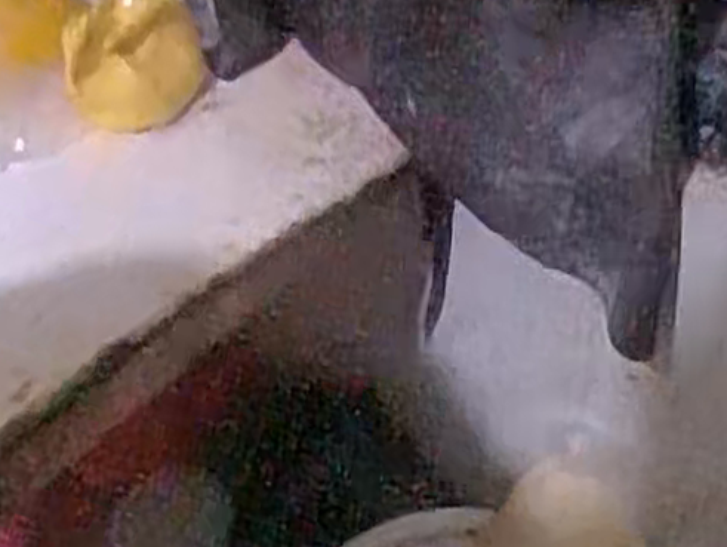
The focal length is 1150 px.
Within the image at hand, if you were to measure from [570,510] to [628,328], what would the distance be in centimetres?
19.7

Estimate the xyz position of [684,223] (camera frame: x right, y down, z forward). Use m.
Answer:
(0.191, -0.030, 0.691)

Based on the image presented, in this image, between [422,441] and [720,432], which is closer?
[720,432]

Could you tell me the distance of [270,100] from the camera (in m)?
0.776

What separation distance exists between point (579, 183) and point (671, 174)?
0.064m

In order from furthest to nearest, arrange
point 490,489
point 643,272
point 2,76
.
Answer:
point 490,489 → point 2,76 → point 643,272

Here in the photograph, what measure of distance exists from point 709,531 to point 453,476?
219 millimetres

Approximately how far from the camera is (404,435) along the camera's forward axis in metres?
0.957

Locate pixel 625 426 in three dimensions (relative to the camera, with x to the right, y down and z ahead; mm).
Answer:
(185, 108, 824)

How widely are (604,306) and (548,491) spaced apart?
20.5 centimetres

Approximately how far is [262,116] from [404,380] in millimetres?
271

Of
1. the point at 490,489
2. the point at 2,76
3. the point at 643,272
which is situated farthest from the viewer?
the point at 490,489

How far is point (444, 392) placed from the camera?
0.944 m

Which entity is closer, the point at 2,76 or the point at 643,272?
the point at 643,272

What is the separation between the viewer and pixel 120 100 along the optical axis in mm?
781

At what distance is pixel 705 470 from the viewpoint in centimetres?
78.3

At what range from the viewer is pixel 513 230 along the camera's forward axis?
0.776m

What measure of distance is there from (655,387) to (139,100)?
399mm

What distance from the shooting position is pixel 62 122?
788 mm

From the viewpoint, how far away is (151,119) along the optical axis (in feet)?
2.551

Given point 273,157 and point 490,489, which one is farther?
point 490,489

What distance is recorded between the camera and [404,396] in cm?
94.3

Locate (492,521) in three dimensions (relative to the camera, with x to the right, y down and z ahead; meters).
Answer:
(0.104, 0.200, 0.941)
